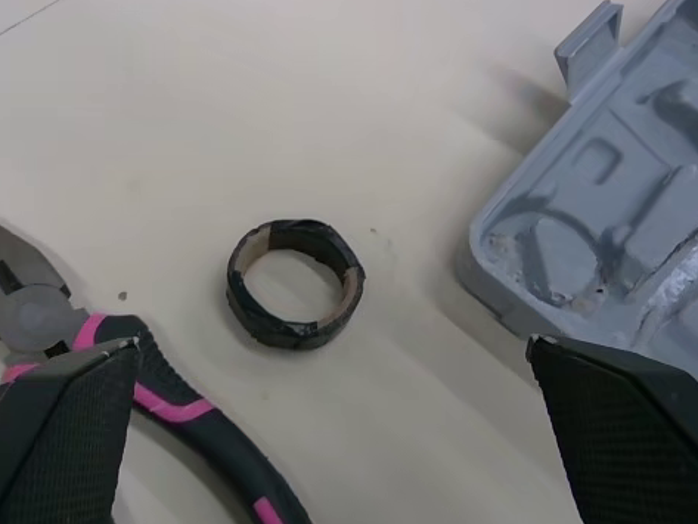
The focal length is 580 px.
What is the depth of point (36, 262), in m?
0.180
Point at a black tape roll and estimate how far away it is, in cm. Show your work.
Position in the image: (312, 238)
Opposite edges: (227, 284), (362, 284)
Apparent size = 362 - 227 = 135 px
Real size ≈ 4.2 cm
Depth = focal length × real size / apparent size = 580 × 4.2 / 135 = 18.0 cm
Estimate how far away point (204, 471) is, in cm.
16.6
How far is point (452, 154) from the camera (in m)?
0.222
